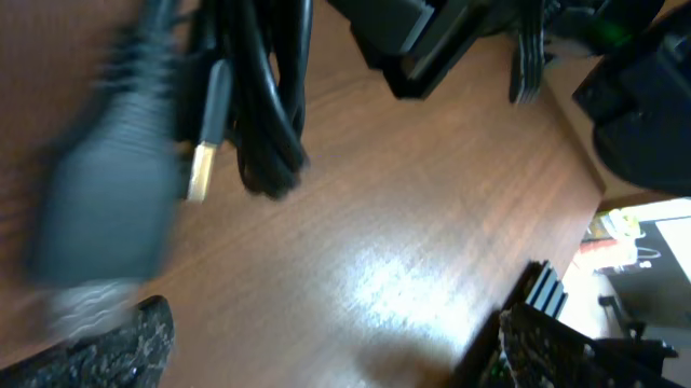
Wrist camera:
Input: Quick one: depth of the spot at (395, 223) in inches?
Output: I'd estimate 14.7 in.
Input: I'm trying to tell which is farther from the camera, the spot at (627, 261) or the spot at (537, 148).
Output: The spot at (627, 261) is farther.
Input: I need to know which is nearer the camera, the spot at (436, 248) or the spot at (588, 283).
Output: The spot at (436, 248) is nearer.
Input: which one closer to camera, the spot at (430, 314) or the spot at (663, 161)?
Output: The spot at (663, 161), I think.
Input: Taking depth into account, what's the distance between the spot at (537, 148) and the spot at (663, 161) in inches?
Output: Around 19.4 in, point to point.
